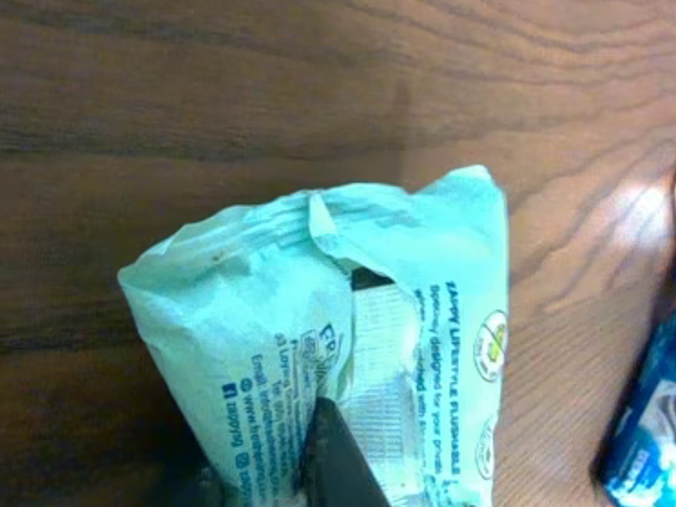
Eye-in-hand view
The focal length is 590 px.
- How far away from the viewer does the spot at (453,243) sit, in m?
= 0.11
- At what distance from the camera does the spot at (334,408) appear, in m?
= 0.08
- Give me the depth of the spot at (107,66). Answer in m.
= 0.08
